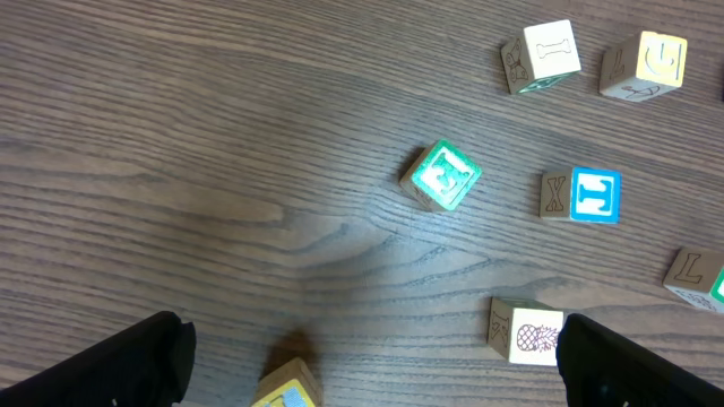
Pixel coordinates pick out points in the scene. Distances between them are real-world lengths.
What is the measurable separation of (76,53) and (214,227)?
0.429 feet

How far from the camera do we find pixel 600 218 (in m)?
0.210

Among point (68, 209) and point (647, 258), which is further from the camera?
point (647, 258)

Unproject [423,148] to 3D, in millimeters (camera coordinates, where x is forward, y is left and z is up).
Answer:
(233, -38, 36)

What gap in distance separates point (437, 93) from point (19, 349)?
286mm

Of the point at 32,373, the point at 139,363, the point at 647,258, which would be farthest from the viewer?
the point at 647,258

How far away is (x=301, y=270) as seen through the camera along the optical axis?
0.221 metres

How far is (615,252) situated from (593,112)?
95 millimetres

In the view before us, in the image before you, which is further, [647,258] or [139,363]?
[647,258]

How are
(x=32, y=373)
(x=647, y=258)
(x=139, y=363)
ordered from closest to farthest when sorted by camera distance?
1. (x=139, y=363)
2. (x=32, y=373)
3. (x=647, y=258)

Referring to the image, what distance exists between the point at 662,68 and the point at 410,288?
202 millimetres

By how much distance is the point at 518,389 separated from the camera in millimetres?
232

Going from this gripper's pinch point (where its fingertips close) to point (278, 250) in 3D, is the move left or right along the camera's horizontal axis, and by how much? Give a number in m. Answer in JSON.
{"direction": "left", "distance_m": 0.050}

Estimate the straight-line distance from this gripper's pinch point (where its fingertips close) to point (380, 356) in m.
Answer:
0.142

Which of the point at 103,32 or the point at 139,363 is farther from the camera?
the point at 103,32

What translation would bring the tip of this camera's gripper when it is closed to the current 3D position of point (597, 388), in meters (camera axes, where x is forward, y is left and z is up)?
(-0.016, -0.052, -0.006)

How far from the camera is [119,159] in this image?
0.214 metres

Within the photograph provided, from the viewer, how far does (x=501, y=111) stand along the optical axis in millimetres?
240

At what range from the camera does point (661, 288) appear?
0.805ft

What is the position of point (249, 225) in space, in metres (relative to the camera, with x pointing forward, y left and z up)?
(0.220, 0.068, -0.012)

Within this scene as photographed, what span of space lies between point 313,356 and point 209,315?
0.066 meters

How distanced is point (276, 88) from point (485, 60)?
137 mm

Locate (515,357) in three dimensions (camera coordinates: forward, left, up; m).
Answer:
(0.202, -0.084, -0.084)

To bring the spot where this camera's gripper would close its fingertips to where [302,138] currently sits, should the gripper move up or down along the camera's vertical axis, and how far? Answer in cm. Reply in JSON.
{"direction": "up", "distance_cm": 7.5}

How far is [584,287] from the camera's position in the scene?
0.240 meters

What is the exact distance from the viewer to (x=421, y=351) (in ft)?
0.745

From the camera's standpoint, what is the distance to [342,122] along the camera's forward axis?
0.228 metres
